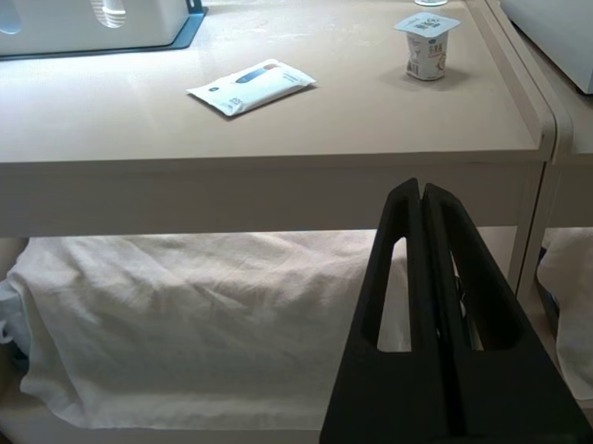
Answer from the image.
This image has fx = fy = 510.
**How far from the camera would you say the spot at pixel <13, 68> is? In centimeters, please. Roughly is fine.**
75

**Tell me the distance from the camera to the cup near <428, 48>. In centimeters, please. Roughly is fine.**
57

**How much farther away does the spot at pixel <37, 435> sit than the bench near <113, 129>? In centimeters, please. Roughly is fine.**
36

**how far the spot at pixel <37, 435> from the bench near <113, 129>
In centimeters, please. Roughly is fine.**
64

